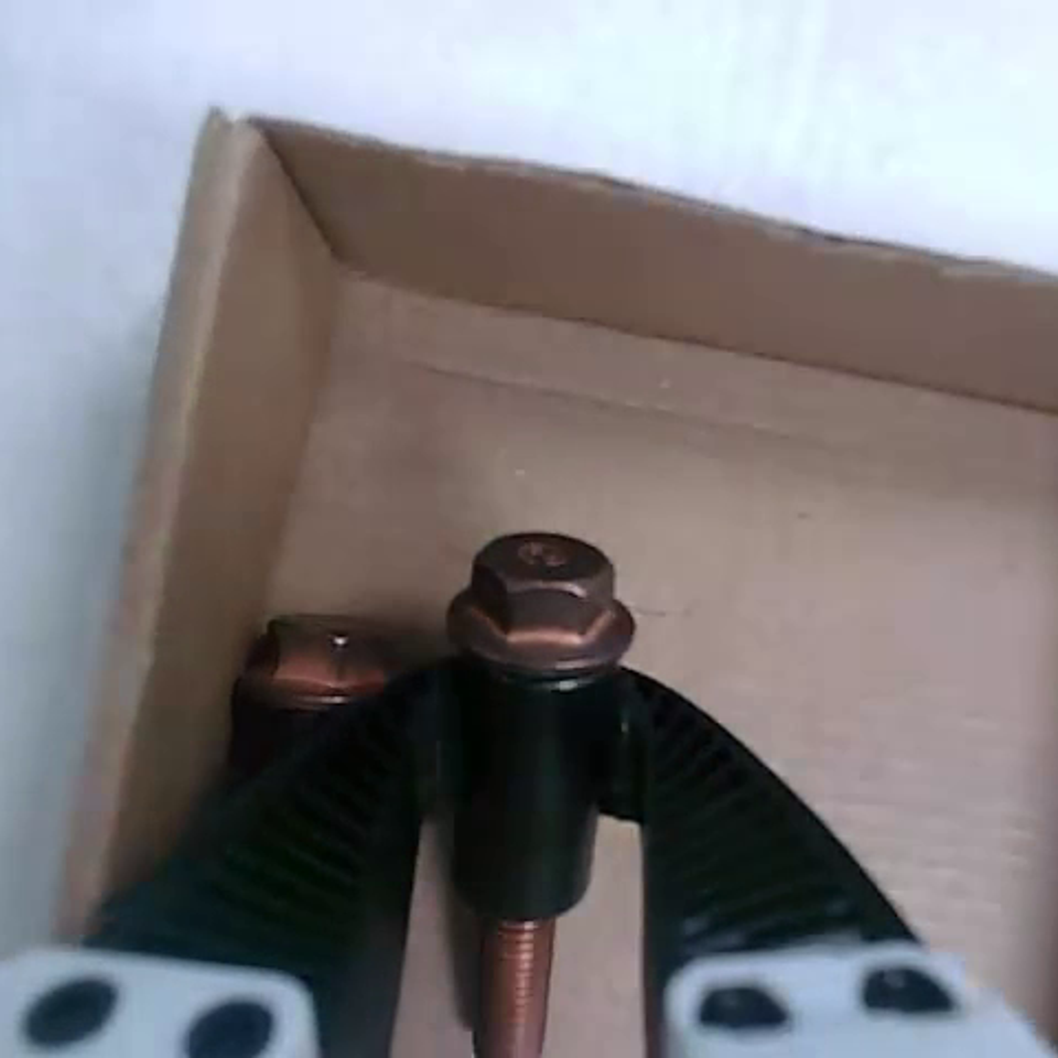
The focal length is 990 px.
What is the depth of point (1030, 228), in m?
0.151
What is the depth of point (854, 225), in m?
0.148
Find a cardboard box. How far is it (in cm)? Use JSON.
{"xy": [719, 245], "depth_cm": 10.8}
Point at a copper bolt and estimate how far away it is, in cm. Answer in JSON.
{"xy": [541, 602], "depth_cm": 11.2}
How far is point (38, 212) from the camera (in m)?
0.134
